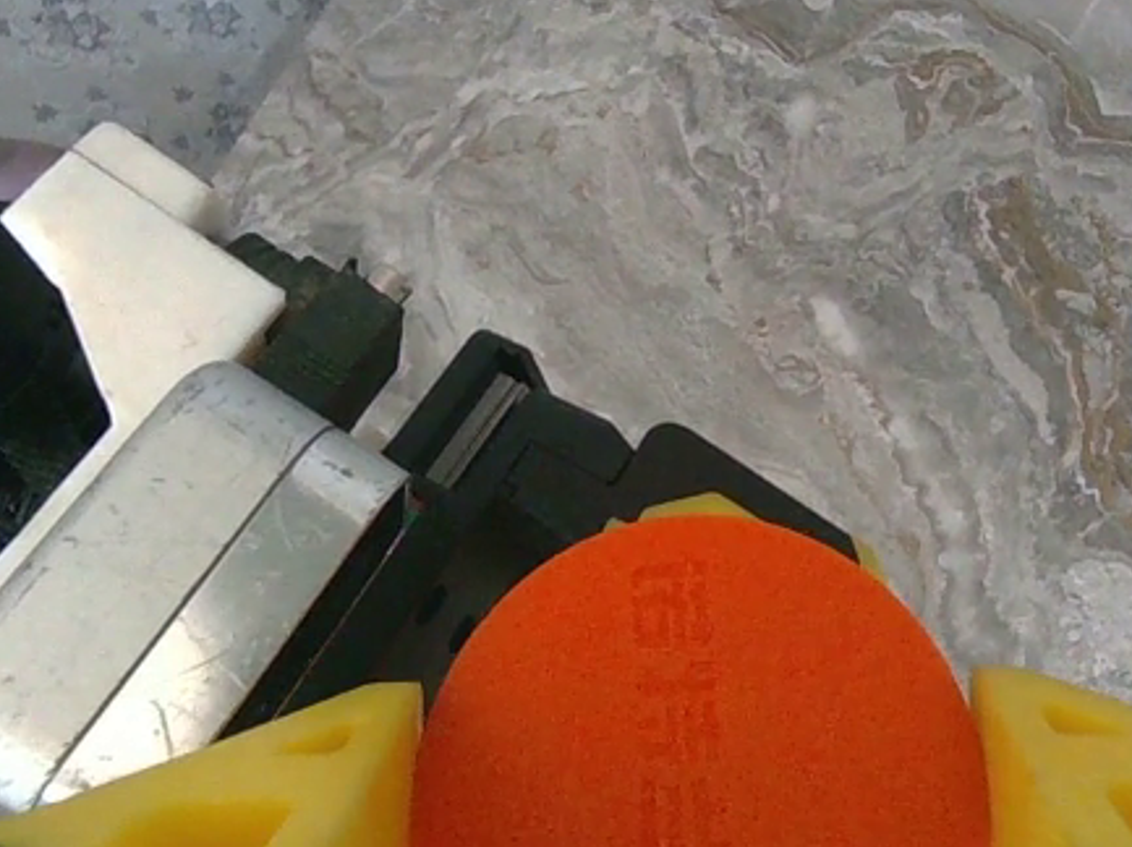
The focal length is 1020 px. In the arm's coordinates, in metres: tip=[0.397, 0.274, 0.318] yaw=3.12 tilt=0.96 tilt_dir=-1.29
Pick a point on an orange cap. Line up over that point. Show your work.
Orange cap: pixel (699, 751)
Spot straight below the gripper: (694, 732)
Gap right in the picture ~ 0.005 m
Gap up in the picture ~ -0.003 m
Picture right, in the arm's axes = (cos(yaw), sin(yaw)) = (cos(3.12), sin(3.12)) = (-1.000, 0.022)
Picture up, in the arm's axes = (-sin(yaw), cos(yaw)) = (-0.022, -1.000)
Move = gap right * picture right + gap up * picture up = 0.005 * (-1.000, 0.022) + (-0.003) * (-0.022, -1.000) = (-0.005, 0.003) m
New position = tip + move = (0.397, 0.274) + (-0.005, 0.003) = (0.392, 0.277) m
Distance to move = sqrt((-0.005)**2 + 0.003**2) = 0.006 m
Already lined up (within 0.02 m)? 0.006 < 0.02, so yes
